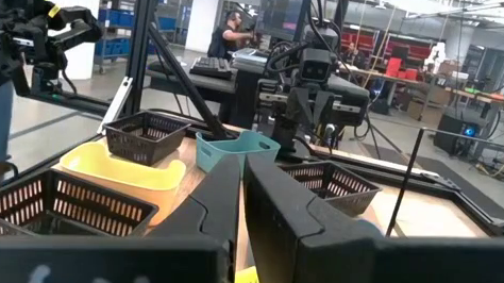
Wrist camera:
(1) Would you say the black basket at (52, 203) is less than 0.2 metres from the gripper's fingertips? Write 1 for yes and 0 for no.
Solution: 0
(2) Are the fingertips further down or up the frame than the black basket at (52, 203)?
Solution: Up.
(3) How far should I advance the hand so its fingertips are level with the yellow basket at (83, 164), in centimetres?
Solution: Approx. 34.9 centimetres.
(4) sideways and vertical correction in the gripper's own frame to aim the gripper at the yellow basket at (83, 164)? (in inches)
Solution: 7.8 inches to the left, then 7.8 inches down.
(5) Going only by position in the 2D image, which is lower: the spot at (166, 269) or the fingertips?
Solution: The spot at (166, 269).
